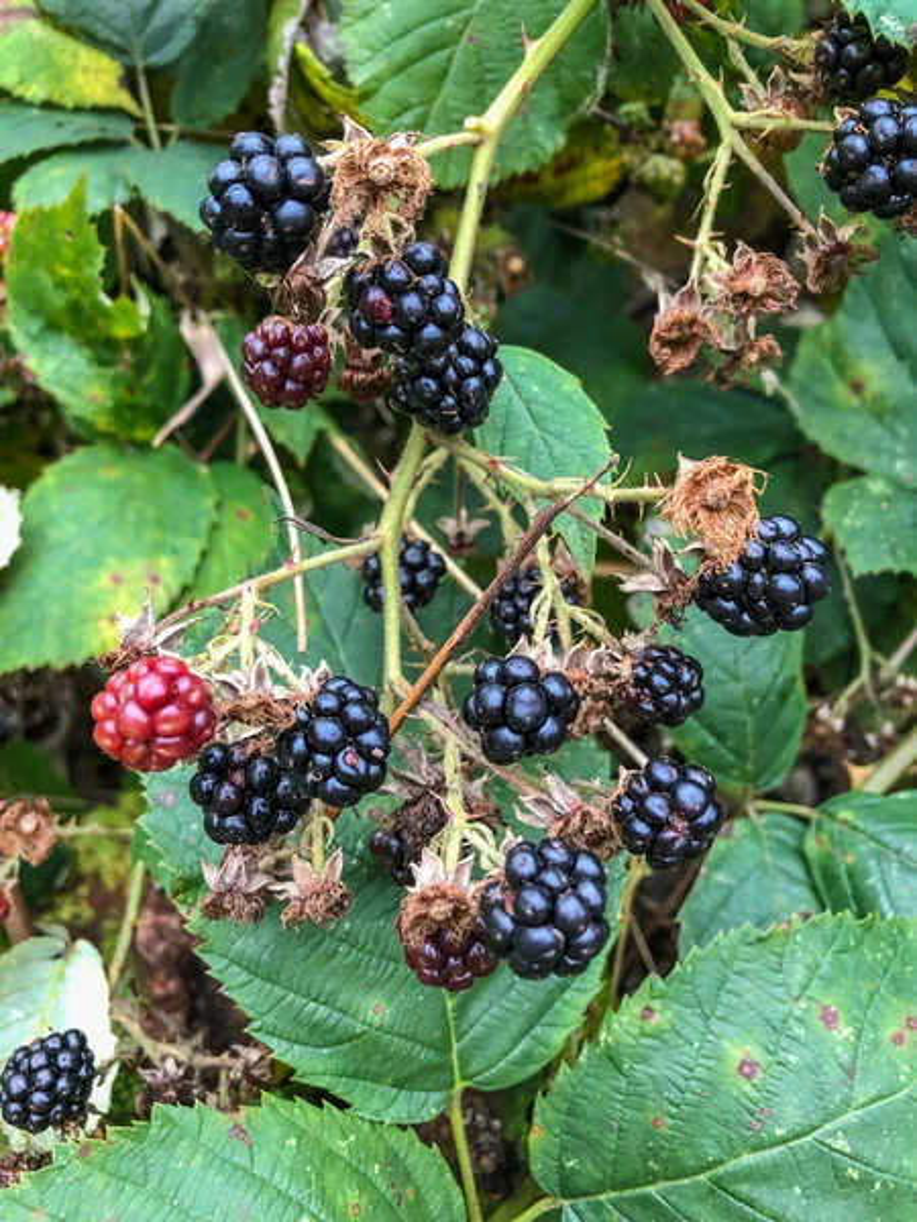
Could you tell me whether the ripe black blackberry at (265, 200) would fit into a gap 50 mm wide? Write 1 for yes and 0 for no.

1

Could you tell me whether the red unripe blackberry at (153, 713) would fit into a gap 42 mm wide? Write 1 for yes and 0 for no.

1

If I'm looking through this camera, how far away is the red unripe blackberry at (153, 713) in mm? Answer in a sentence.

The red unripe blackberry at (153, 713) sits about 236 mm away.

What would you say the width of the withered flower head at (681, 330) is in mm? Answer in a sentence.

My estimate is 11 mm.

What distance separates the ripe black blackberry at (265, 200) from the camera in mm? Answer in a sentence.

I'd say 251 mm.

